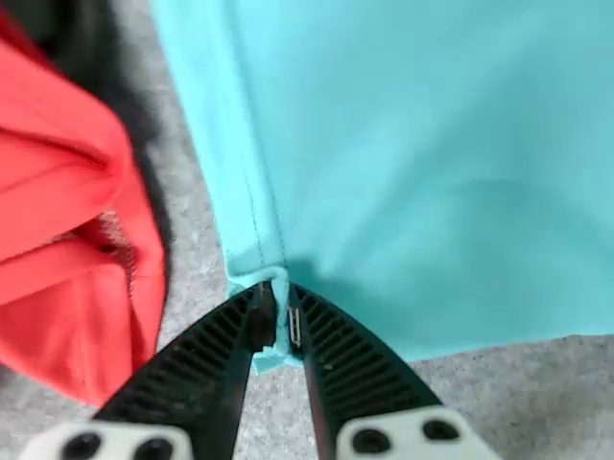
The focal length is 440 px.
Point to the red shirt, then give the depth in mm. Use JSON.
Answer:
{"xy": [67, 240], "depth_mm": 125}

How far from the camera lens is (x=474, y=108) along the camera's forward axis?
0.130 m

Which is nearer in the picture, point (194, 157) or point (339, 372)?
point (339, 372)

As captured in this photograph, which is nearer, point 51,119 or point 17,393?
point 51,119

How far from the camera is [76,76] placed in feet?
0.409

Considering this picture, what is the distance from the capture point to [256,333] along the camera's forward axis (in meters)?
0.115

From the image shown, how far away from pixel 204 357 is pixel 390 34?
0.097m

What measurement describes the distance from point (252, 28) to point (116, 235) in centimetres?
7.4

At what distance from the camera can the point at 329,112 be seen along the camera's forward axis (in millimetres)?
128

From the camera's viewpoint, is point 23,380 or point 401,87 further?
point 23,380

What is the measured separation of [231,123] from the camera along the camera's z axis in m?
0.125

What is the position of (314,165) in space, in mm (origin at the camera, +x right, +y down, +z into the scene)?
(6, -18, 133)

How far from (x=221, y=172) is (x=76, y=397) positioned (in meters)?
0.096

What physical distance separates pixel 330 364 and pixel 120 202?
0.080 metres

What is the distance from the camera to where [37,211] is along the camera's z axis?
0.118 metres

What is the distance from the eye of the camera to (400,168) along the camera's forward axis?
13.4cm

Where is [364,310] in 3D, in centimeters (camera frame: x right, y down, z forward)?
(2.3, 2.9, 14.9)

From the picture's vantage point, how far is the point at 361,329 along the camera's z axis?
0.106 metres
